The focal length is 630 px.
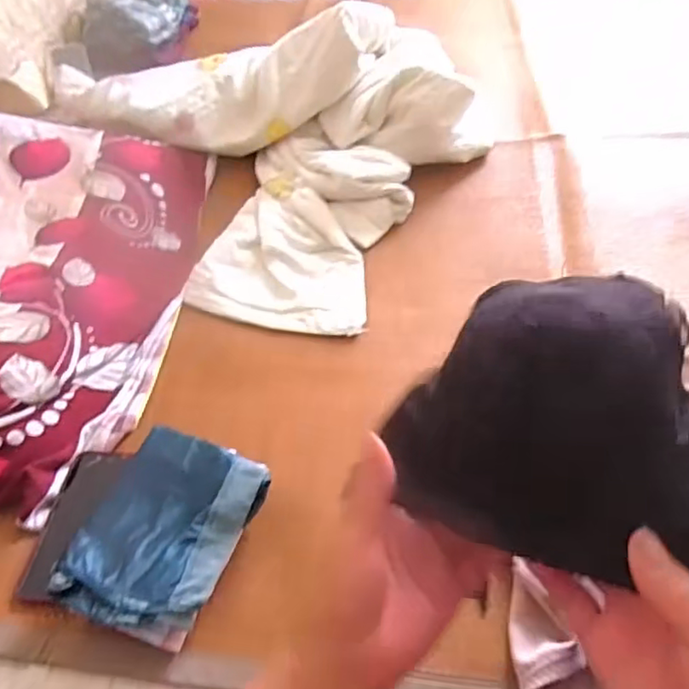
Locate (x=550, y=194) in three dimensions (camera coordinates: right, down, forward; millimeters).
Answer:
(298, -217, 915)

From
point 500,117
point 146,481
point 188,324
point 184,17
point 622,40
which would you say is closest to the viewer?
point 146,481

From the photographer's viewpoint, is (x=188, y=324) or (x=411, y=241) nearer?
(x=188, y=324)

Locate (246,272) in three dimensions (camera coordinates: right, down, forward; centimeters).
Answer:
(-13.2, -9.7, 84.4)

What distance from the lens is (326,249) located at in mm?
865

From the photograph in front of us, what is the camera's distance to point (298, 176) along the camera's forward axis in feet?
3.071

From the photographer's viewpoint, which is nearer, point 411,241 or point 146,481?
point 146,481

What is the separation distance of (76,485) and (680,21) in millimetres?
1704

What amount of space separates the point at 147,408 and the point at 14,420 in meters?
0.140

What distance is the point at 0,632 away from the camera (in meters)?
0.545

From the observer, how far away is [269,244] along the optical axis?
868 millimetres

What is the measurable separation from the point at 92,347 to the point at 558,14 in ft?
5.048

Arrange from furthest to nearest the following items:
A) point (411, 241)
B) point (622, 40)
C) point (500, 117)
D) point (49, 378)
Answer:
point (622, 40) > point (500, 117) > point (411, 241) > point (49, 378)

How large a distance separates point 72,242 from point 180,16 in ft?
2.559

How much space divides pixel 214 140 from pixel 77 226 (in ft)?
0.891

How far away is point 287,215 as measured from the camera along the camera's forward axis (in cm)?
90.0

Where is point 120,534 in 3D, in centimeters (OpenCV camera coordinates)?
(-20.4, 17.3, 56.5)

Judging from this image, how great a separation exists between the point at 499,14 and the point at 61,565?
140.1 centimetres

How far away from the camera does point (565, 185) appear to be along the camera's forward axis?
925 mm

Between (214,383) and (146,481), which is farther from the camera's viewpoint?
(214,383)

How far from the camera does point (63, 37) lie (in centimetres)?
122.8

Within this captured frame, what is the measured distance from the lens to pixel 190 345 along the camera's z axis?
30.42 inches

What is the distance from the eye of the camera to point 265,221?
89.6 centimetres
